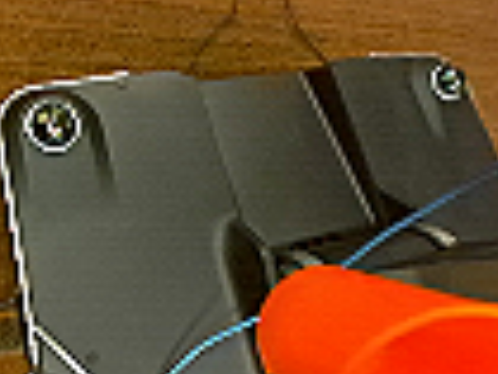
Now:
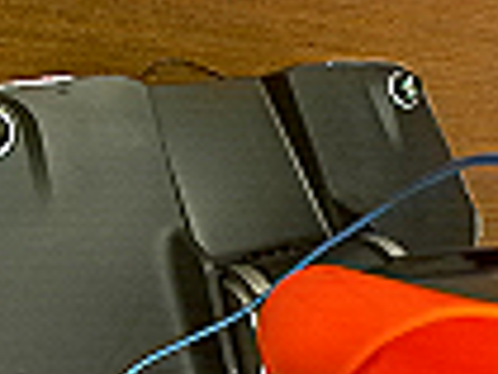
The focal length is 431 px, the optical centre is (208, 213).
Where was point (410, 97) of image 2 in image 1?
[452, 90]
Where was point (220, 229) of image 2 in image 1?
[272, 218]
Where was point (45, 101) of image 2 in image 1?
[105, 97]
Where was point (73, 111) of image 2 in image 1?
[132, 105]
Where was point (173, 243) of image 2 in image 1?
[228, 232]
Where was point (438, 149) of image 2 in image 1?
[481, 140]
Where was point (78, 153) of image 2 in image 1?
[137, 146]
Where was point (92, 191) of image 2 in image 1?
[152, 182]
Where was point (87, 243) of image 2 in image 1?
[149, 231]
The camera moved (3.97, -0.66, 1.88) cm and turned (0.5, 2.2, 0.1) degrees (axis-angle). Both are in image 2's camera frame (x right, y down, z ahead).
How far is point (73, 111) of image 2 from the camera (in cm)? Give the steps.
Match in image 1: (132, 105)
Lens distortion: small
Without the rotation = (132, 105) rotated by (-0.5, -2.2, -0.1) degrees = (115, 108)
Parallax in x = 115 - 73 = 42 px
Pixels from centre = 115 - 208 = -93 px
Depth = (focal length * move right - pixels from centre * move ahead) / parallax = (431 * 3.97 - (-93) * 1.88) / 42 = (1711.07 - (-174.84)) / 42 = 1885.91 / 42 = 44.9 cm
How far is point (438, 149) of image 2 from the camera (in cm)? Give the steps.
Match in image 1: (481, 140)
Lens distortion: small
Without the rotation = (481, 140) rotated by (-0.5, -2.2, -0.1) degrees = (458, 145)
Parallax in x = 458 - 438 = 20 px
Pixels from centre = 458 - 208 = 250 px
Depth = (focal length * move right - pixels from centre * move ahead) / parallax = (431 * 3.97 - 250 * 1.88) / 20 = (1711.07 - 470) / 20 = 1241.07 / 20 = 62.1 cm
